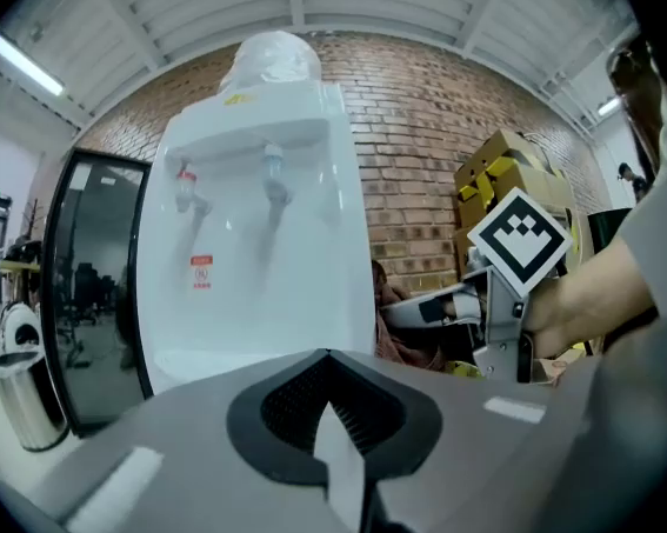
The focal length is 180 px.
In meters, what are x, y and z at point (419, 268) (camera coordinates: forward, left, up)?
(0.607, -0.309, -0.009)

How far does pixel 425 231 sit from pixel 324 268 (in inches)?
22.33

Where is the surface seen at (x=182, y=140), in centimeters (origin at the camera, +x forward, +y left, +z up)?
(16.8, 21.1, 17.8)

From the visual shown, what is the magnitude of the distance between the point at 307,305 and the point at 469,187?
26.66 inches

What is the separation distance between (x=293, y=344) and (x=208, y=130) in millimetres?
300

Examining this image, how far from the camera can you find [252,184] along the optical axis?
0.204m

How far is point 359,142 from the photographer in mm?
636

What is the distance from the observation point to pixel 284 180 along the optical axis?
0.206 meters

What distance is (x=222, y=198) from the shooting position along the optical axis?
0.200 m

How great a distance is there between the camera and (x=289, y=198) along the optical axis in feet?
0.670

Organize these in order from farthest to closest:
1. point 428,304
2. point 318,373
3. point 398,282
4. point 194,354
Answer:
point 398,282 → point 194,354 → point 428,304 → point 318,373

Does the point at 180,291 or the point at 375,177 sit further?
the point at 375,177

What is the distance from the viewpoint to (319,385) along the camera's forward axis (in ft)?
0.306

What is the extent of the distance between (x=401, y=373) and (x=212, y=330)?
0.211 meters

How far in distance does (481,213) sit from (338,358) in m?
0.642

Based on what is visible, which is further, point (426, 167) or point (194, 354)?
point (426, 167)

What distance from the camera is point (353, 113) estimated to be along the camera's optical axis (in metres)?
0.649

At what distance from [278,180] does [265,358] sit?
194 millimetres

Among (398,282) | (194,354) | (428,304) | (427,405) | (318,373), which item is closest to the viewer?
(427,405)

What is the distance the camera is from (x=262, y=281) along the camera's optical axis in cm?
19.3

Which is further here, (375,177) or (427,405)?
(375,177)

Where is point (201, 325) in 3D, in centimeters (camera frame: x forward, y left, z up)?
(18.3, 16.3, -7.4)

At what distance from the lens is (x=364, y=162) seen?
0.629 meters
